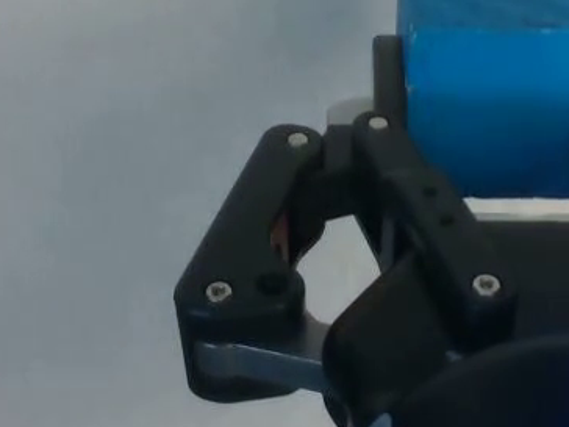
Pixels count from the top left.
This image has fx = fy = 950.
The point at (25, 10) is at a depth of 36.2 cm.
The camera is separated from the point at (175, 147) by 40.1 cm.
The nearer to the camera, of the point at (333, 312) and the point at (275, 102), is the point at (275, 102).
Checking the point at (124, 326) against the point at (71, 7), the farther from the camera turns out to be the point at (124, 326).
